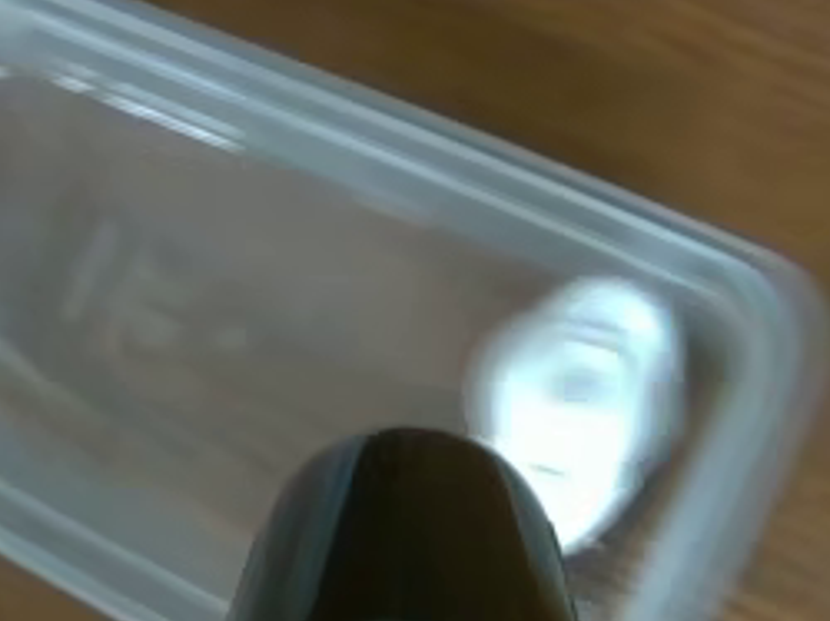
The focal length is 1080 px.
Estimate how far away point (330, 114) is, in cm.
35.0
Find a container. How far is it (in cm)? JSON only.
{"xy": [54, 247], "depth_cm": 37.8}
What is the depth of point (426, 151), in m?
0.340
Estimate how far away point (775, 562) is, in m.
0.309
